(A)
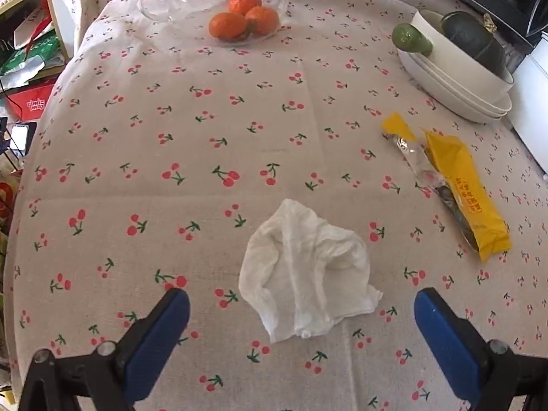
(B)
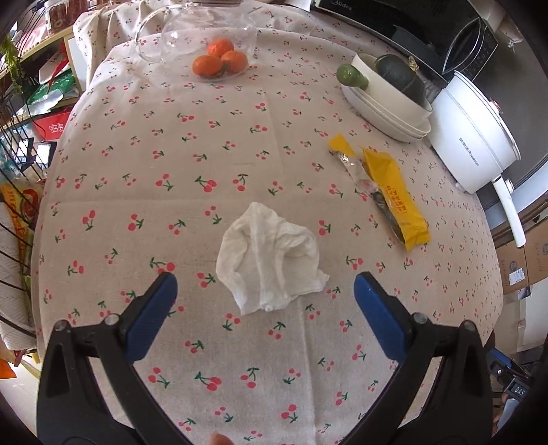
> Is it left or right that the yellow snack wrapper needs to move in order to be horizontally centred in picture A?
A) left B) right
A
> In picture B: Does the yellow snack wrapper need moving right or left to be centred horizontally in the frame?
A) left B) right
A
